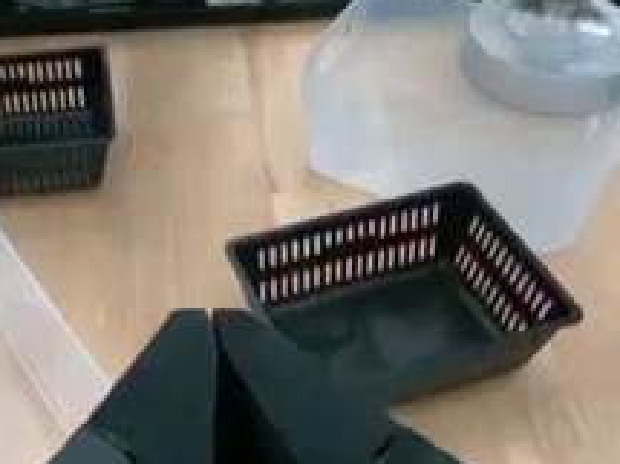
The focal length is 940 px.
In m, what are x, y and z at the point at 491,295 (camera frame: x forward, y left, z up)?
(0.565, -0.098, -0.035)

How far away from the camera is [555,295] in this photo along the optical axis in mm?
521

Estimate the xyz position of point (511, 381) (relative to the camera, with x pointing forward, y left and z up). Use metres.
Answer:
(0.542, -0.104, -0.080)

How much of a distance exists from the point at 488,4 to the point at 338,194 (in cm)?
22.2

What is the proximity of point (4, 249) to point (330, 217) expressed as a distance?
0.603ft

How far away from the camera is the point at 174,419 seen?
0.249 feet

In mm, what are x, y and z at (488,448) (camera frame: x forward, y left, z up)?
(511, -87, -110)

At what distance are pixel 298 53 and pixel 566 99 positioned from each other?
199 mm

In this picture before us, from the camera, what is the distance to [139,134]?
26.23 inches

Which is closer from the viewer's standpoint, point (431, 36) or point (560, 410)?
point (560, 410)

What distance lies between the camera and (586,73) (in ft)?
2.276

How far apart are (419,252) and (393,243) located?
20mm

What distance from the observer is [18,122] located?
653 mm

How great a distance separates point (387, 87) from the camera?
72.3cm

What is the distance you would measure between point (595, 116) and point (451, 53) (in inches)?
4.78

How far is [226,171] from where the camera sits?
0.645 metres

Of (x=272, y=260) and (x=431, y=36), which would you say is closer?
(x=272, y=260)

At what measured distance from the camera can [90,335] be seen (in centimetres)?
53.6

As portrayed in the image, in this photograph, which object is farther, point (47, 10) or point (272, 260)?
point (47, 10)

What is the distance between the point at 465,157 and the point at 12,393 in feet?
1.134

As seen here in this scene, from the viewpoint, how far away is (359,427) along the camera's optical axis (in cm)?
7.7
